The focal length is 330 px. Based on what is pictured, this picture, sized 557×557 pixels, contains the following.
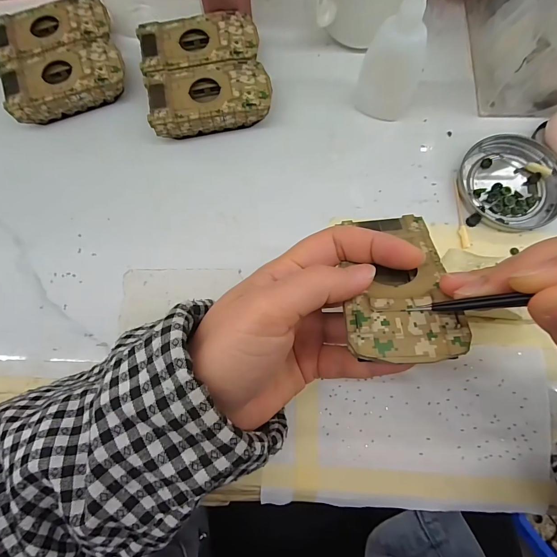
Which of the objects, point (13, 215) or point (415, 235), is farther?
point (13, 215)

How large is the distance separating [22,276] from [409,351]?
28.1cm

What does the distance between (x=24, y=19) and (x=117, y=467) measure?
375mm

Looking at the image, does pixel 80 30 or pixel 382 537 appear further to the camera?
pixel 382 537

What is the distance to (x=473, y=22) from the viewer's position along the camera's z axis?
0.316m

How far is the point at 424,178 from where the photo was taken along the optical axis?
0.276 meters

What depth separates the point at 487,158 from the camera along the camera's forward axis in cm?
27.6

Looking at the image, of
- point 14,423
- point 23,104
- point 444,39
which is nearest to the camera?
point 14,423

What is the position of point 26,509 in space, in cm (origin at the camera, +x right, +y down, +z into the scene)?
(-11.3, 10.4, 13.7)

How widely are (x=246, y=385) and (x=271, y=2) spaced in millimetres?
359

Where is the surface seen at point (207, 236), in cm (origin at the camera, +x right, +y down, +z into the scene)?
(-5.7, -3.2, 26.5)

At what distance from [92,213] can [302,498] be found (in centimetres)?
26.7

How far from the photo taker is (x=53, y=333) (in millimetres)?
240

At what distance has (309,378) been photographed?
0.179 meters

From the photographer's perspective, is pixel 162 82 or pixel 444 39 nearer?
pixel 162 82

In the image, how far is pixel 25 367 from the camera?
0.236 metres

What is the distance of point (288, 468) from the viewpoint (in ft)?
0.684

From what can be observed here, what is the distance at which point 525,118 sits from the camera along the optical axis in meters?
0.289

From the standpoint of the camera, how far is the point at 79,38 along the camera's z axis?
0.291 meters

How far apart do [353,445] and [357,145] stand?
0.769 feet

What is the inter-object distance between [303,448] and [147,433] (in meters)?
0.120

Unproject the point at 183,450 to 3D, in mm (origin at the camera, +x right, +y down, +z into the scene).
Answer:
(-39, 70, 128)

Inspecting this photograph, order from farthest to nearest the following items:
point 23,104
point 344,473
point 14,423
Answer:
1. point 23,104
2. point 344,473
3. point 14,423
